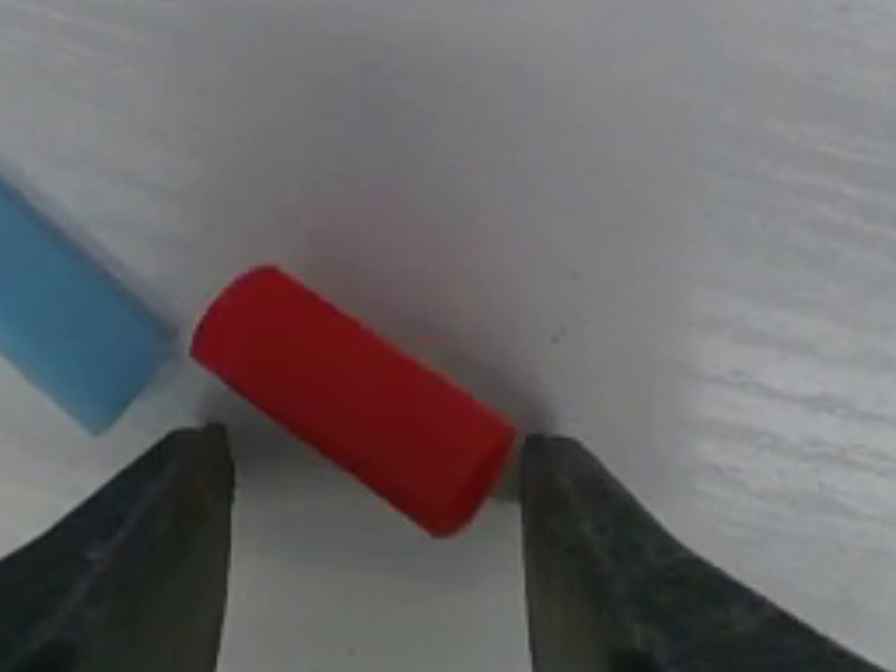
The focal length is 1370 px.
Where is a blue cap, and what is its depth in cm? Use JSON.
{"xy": [8, 271], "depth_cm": 13.8}
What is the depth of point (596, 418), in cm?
14.8
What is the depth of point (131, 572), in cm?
10.2
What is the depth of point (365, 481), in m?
0.14
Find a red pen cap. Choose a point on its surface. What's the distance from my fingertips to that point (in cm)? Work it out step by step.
Where the fingertips would meet: at (372, 456), depth ≈ 14.9 cm
Red pen cap: at (341, 390), depth ≈ 14.1 cm
Ahead = object depth − fingertip depth = 14.1 − 14.9 = -0.8 cm
Right of the fingertips ≈ -0.3 cm
Down from the fingertips ≈ -0.8 cm
Straight-line distance = √(ahead² + right² + down²) = √((-0.8)² + (-0.3)² + (-0.8)²) = 1.2 cm
